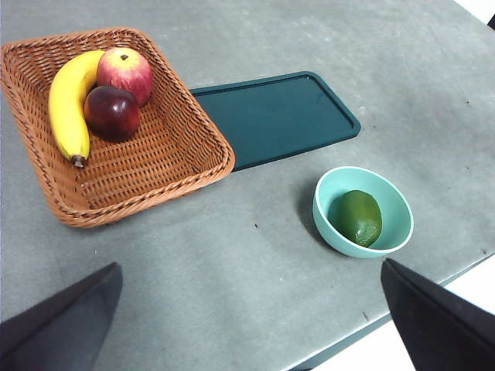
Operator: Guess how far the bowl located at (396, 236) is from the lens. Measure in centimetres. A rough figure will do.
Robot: 42 centimetres
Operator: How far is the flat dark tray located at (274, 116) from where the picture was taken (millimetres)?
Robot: 551 millimetres
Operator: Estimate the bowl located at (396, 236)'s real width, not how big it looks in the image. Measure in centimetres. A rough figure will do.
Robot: 12 centimetres
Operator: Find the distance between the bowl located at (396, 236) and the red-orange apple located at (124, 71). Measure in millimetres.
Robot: 382 millimetres
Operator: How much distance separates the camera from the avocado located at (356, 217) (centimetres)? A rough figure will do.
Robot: 42 centimetres
